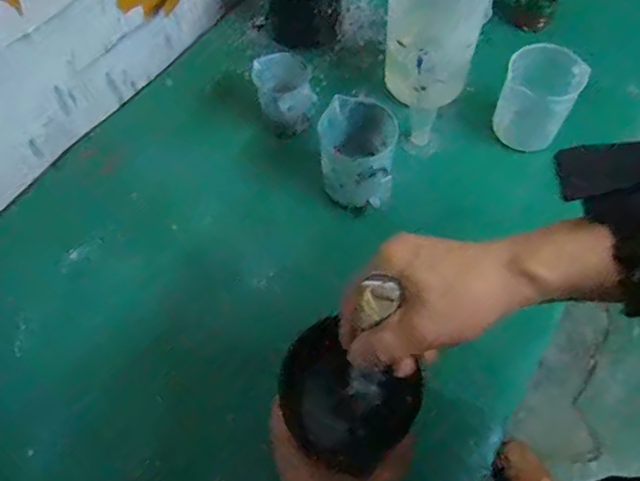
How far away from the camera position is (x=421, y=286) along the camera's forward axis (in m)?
0.337

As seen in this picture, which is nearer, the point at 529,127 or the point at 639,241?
the point at 639,241

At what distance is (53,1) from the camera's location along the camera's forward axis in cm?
63.7

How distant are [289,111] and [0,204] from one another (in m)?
0.432

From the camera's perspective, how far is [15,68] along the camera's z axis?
0.648m

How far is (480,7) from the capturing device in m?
0.642

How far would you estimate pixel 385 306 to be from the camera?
34.2cm

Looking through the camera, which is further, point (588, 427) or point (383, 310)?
point (588, 427)

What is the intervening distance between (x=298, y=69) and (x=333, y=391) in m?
0.413

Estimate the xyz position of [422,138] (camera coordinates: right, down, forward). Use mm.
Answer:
(143, -143, 724)

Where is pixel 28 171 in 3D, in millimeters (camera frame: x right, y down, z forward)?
(-408, -98, 749)

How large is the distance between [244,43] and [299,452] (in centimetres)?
59.6

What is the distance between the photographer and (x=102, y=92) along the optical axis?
30.70 inches

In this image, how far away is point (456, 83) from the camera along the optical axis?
27.07 inches

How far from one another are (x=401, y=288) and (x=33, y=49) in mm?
580

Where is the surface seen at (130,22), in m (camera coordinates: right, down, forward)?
(-0.272, -0.314, 0.750)

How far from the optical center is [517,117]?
27.62 inches

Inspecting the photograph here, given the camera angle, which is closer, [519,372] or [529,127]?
[519,372]

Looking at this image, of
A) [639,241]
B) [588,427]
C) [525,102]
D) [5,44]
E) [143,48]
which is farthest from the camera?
[143,48]

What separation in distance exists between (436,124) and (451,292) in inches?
17.37

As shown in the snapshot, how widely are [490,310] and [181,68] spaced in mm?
634

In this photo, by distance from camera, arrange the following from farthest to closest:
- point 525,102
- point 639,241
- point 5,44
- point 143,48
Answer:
point 143,48 > point 525,102 > point 5,44 > point 639,241

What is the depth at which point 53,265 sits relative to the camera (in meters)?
0.667
